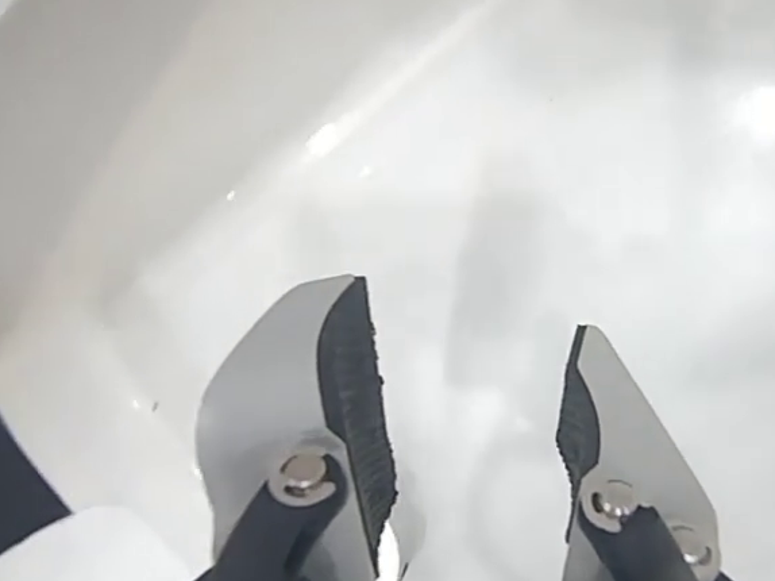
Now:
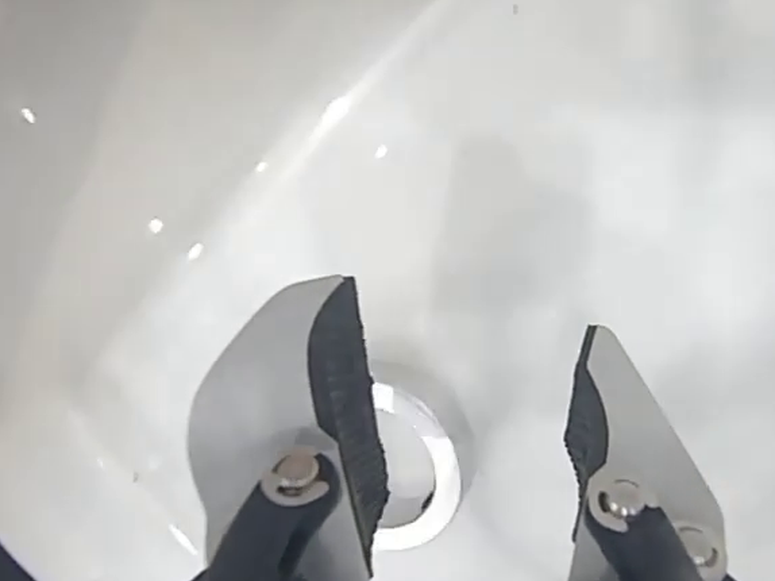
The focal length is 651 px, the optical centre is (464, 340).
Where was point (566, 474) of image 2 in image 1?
hidden
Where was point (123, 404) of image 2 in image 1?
[150, 329]
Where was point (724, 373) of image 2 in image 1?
[767, 332]
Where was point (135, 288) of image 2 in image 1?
[188, 206]
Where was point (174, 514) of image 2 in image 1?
[186, 450]
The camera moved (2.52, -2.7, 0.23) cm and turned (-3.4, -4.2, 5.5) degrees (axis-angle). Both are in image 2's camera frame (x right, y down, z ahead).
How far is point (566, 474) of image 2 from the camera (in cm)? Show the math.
In image 1: hidden, so can't triangulate
Depth by eye ≈ 17.2 cm
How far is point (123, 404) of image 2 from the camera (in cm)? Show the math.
In image 1: (150, 329)
Lens distortion: small
Without the rotation = (150, 329) rotated by (3.4, 4.2, -5.5) degrees = (205, 318)
Parallax in y = 318 - 404 = -86 px
Pixels from centre = 318 - 340 = -22 px
Depth = (focal length · move down - pixels from centre · move ahead) / parallax = (651 · (-2.7) - (-22) · 0.23) / (-86) = (-1757.7 - (-5.06)) / (-86) = -1752.64 / (-86) = 20.4 cm
